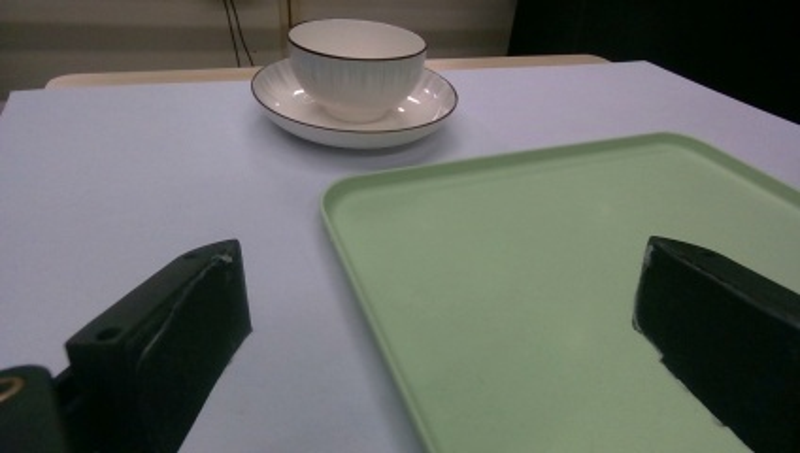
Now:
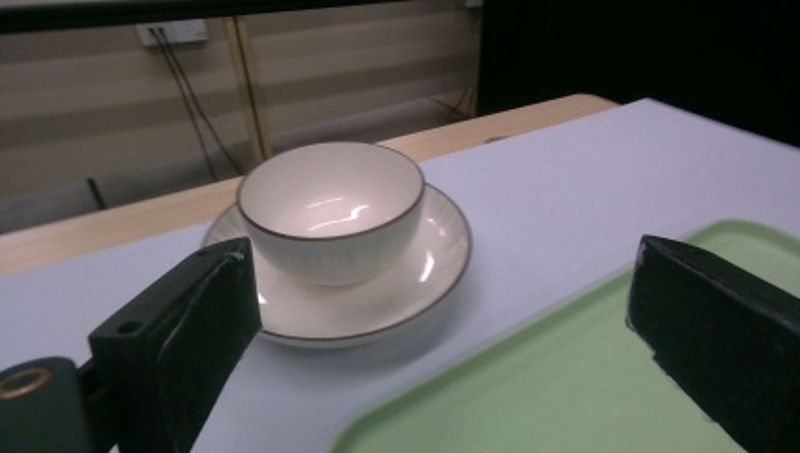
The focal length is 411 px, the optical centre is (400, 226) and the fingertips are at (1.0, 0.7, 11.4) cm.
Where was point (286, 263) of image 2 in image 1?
[316, 78]
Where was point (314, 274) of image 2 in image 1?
[335, 91]
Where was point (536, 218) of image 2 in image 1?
[517, 113]
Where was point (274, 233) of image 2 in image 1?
[312, 51]
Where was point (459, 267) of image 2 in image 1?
[444, 113]
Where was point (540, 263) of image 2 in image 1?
[511, 137]
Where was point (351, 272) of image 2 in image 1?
[362, 97]
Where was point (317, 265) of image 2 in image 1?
[339, 82]
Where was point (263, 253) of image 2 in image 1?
[298, 73]
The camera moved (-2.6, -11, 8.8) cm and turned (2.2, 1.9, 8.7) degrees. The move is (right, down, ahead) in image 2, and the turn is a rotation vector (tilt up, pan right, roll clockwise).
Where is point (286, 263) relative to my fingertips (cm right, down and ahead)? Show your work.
In image 1: (316, 78)
Lens distortion: small
Without the rotation = (316, 78) rotated by (-2.2, -1.9, -8.7) degrees = (283, 110)
Parallax in y = 110 − 263 = -153 px
Pixels from centre = 110 − 226 = -116 px
Depth = (focal length × move down − pixels from centre × move ahead) / parallax = (411 × (-11) − (-116) × 8.8) / (-153) = (-4521 − (-1020.8)) / (-153) = -3500.2 / (-153) = 22.9 cm
Right of the camera = (x − centre x) × depth / focal length = (286 − 400) × 22.9 / 411 = -6.4 cm
Down from the camera = (y − centre y) × depth / focal length = (263 − 226) × 22.9 / 411 = 2.1 cm
From the fingertips = (right, down, depth) − fingertips = (-6.4, 2.1, 22.9) − (1.0, 0.7, 11.4) = (-7.4, 1.4, 11.5) cm
Between the fingers? no
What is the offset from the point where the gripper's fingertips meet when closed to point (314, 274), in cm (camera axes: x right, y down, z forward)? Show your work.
In image 1: (335, 91)
Lens distortion: small
Without the rotation = (335, 91) rotated by (-2.2, -1.9, -8.7) degrees = (303, 120)
Parallax in y = 120 − 274 = -154 px
Pixels from centre = 120 − 226 = -106 px
Depth = (focal length × move down − pixels from centre × move ahead) / parallax = (411 × (-11) − (-106) × 8.8) / (-154) = (-4521 − (-932.8)) / (-154) = -3588.2 / (-154) = 23.3 cm
Right of the camera = (x − centre x) × depth / focal length = (314 − 400) × 23.3 / 411 = -4.9 cm
Down from the camera = (y − centre y) × depth / focal length = (274 − 226) × 23.3 / 411 = 2.7 cm
From the fingertips = (right, down, depth) − fingertips = (-4.9, 2.7, 23.3) − (1.0, 0.7, 11.4) = (-5.9, 2.0, 11.9) cm
Between the fingers? no
